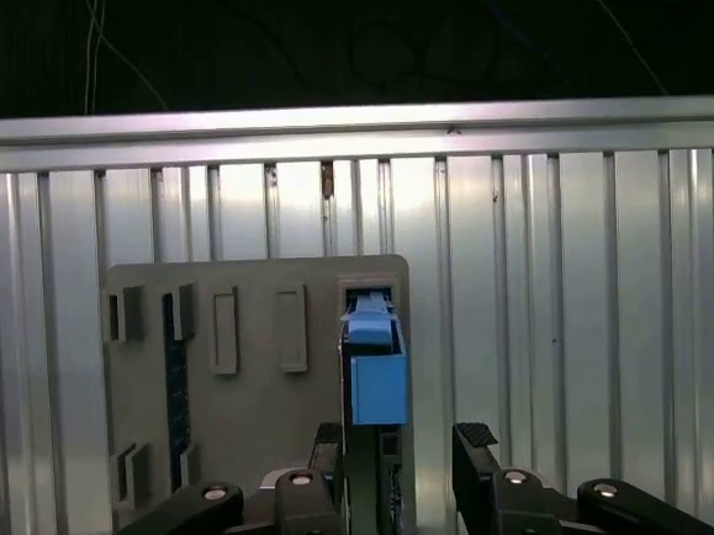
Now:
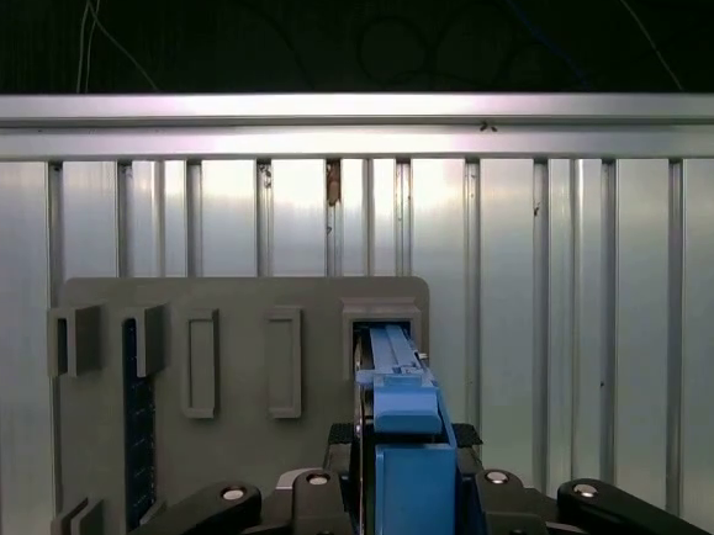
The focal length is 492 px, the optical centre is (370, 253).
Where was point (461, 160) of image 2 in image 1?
[432, 159]
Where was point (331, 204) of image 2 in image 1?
[326, 197]
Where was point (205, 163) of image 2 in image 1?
[222, 167]
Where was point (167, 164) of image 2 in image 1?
[190, 169]
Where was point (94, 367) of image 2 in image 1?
[138, 335]
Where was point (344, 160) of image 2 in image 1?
[336, 162]
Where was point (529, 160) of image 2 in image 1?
[487, 157]
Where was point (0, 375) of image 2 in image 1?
[60, 346]
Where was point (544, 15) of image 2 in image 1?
[525, 16]
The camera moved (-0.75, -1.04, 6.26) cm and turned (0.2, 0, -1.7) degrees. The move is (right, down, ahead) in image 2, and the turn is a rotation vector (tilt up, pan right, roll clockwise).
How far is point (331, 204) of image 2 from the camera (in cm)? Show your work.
In image 1: (326, 197)
Lens distortion: small
Corrected for the turn = (326, 197) rotated by (-0.2, 0, 1.7) degrees = (328, 197)
Disparity in y = 197 − 204 = -7 px, too small to triangulate
Depth by eye ≈ 28.4 cm
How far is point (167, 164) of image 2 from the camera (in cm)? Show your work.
In image 1: (190, 169)
Lens distortion: small
Corrected for the turn = (190, 169) rotated by (-0.2, 0, 1.7) degrees = (193, 165)
Disparity in x = 193 − 167 = 26 px
Pixels from centre = 193 − 370 = -177 px
Depth = (focal length × move right − pixels from centre × move ahead) / disparity = (492 × (-0.75) − (-177) × 6.26) / 26 = (-369 − (-1108.02)) / 26 = 739.02 / 26 = 28.4 cm
